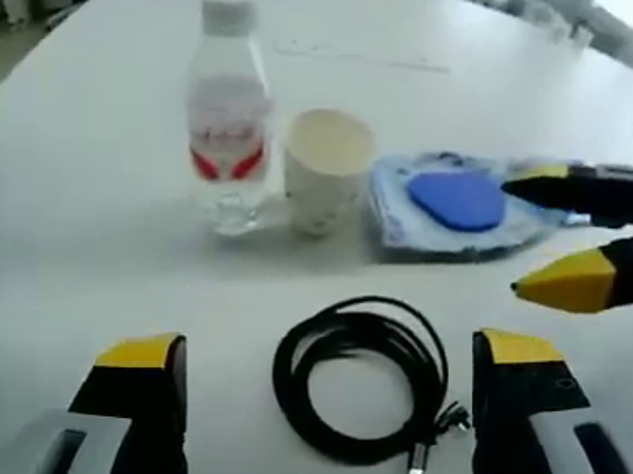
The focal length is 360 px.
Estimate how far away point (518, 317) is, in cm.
25.3
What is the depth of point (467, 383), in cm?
21.2
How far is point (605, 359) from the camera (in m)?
0.224
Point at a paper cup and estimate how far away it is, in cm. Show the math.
Pixel: (329, 144)
Endpoints: (329, 110), (329, 232)
Size in pixels = 232 - 110 = 122 px
Real size ≈ 9.2 cm
Depth = focal length · real size / size in pixels = 360 · 9.2 / 122 = 27.1 cm
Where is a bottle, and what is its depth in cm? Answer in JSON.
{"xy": [227, 105], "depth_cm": 19.0}
